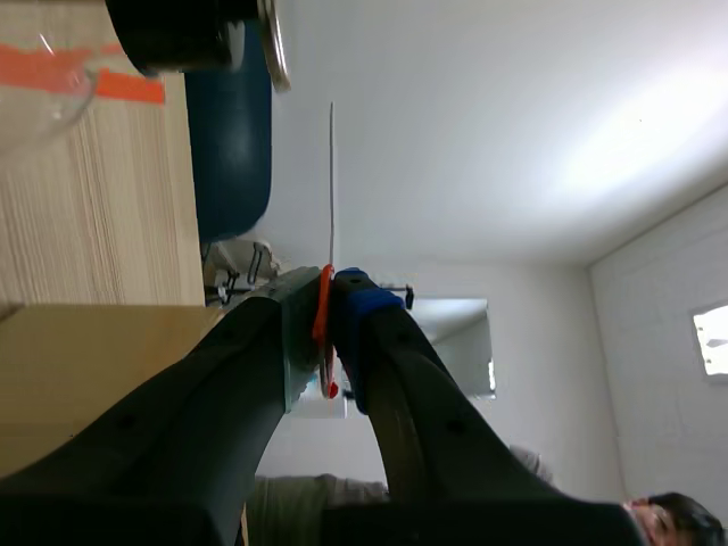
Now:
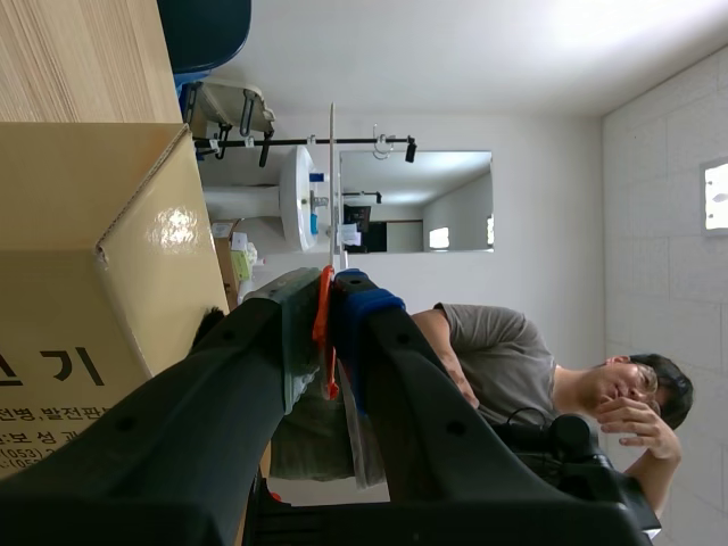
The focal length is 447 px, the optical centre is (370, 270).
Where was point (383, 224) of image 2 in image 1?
hidden
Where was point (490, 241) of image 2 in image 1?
[492, 387]
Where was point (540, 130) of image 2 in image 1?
[532, 278]
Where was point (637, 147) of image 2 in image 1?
[625, 294]
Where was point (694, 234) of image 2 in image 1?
[696, 380]
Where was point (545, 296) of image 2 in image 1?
[554, 446]
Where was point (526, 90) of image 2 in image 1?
[514, 243]
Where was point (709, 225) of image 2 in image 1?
[709, 371]
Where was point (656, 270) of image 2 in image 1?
[666, 417]
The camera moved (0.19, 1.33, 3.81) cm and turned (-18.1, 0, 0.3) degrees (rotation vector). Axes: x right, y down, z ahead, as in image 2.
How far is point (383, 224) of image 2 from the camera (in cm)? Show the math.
In image 1: hidden, so can't triangulate
Depth by eye: about 313.8 cm
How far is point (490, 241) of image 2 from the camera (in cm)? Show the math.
In image 1: (492, 387)
Lens distortion: small
With the camera's turn undone = (492, 387) rotated by (18.1, 0, -0.3) degrees = (488, 243)
Parallax in x = 488 - 490 = -2 px, too small to triangulate
Depth by eye: about 257.4 cm
